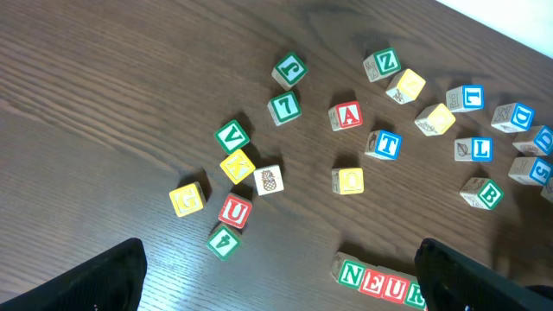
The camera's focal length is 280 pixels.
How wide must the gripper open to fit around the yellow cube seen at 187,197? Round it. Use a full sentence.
From the image, the width of the yellow cube seen at 187,197 is estimated at 0.03 metres.
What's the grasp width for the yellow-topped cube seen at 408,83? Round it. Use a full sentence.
Side to side, the width of the yellow-topped cube seen at 408,83 is about 0.04 metres.
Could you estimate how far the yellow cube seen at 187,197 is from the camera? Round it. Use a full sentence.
Seen from the camera, the yellow cube seen at 187,197 lies at a depth of 0.31 metres.
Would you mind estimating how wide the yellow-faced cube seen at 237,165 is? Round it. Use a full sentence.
The yellow-faced cube seen at 237,165 has a width of 0.03 metres.
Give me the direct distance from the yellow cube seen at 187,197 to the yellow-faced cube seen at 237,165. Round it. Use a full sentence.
The yellow-faced cube seen at 237,165 lies at a distance from the yellow cube seen at 187,197 of about 0.07 metres.
